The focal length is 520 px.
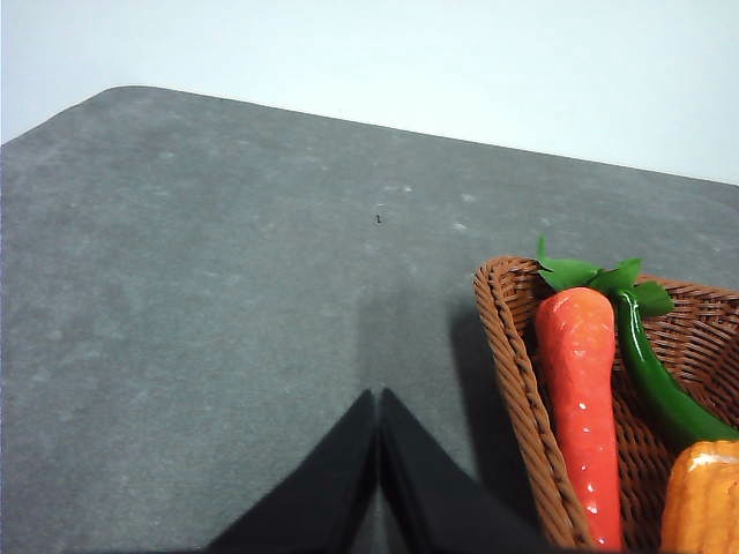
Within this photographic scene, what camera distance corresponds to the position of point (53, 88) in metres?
0.694

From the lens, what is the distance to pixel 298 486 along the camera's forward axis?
8.2 centimetres

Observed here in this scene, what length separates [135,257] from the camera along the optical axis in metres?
0.368

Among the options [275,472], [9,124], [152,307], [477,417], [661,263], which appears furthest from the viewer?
[9,124]

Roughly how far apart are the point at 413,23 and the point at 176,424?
0.569 metres

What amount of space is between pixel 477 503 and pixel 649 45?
0.748 meters

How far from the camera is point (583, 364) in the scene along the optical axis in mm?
260

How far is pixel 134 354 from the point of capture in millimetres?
292

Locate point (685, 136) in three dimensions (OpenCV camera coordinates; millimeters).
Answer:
(420, -195, 736)

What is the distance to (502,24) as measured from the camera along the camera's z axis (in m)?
0.654

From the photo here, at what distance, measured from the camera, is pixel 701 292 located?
1.087 feet

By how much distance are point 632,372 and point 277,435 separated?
196 mm

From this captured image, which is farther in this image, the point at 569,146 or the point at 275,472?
the point at 569,146

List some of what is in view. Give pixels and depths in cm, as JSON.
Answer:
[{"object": "desk", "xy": [209, 289], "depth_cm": 35.4}, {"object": "carrot", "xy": [582, 403], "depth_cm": 24.9}]

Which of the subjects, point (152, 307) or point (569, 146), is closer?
point (152, 307)

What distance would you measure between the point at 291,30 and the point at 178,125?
18.7cm

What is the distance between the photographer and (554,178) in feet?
2.187

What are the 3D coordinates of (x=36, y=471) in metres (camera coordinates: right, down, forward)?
(-0.149, 0.084, 0.225)
